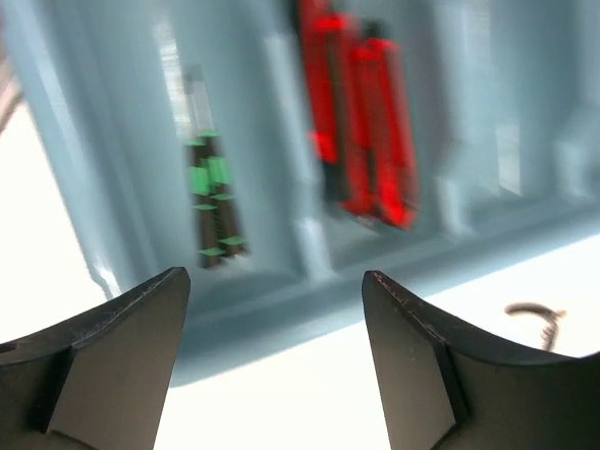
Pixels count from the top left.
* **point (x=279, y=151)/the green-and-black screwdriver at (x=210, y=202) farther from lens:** green-and-black screwdriver at (x=210, y=202)
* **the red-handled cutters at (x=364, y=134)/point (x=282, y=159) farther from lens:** red-handled cutters at (x=364, y=134)
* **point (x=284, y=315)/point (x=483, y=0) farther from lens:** point (x=483, y=0)
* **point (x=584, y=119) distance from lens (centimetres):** 32.0
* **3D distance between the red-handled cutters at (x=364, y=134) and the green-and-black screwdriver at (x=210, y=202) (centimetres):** 12.6
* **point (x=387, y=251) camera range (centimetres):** 31.9
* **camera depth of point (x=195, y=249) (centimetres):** 30.8
